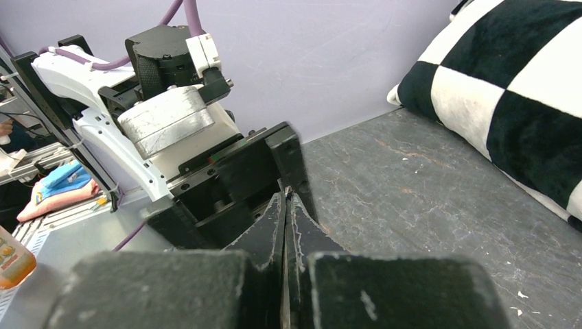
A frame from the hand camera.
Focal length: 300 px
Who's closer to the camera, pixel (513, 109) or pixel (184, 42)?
pixel (184, 42)
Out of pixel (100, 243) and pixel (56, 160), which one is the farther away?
pixel (56, 160)
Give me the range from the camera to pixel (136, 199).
75.5 cm
